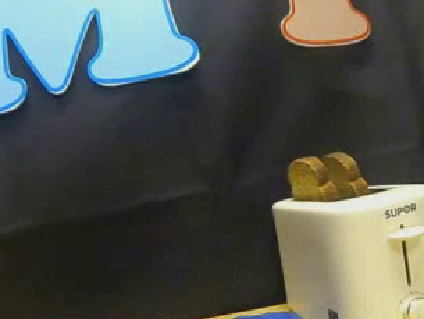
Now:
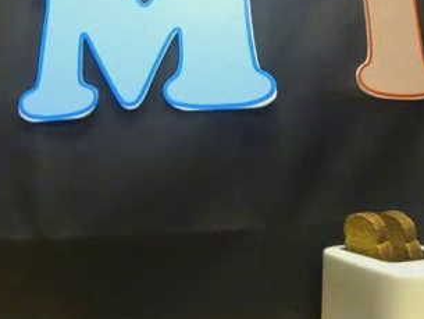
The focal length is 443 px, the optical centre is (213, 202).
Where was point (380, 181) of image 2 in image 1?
[325, 130]
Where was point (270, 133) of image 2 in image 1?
[201, 95]
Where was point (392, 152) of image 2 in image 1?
[330, 101]
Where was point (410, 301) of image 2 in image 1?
[359, 239]
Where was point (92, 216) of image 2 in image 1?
[37, 205]
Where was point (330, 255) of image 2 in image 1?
[278, 208]
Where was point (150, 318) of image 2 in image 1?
[110, 300]
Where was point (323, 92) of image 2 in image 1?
[249, 49]
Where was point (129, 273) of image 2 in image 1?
[83, 257]
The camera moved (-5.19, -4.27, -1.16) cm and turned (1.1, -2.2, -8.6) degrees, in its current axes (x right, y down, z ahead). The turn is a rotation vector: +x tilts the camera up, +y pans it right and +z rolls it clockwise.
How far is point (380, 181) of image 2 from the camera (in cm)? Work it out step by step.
Same point in image 1: (325, 130)
Lens distortion: too large to triangulate
Depth by eye ≈ 62.8 cm
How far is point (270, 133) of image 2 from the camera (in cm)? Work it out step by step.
Same point in image 1: (201, 95)
Lens distortion: too large to triangulate
Depth by eye ≈ 61.4 cm
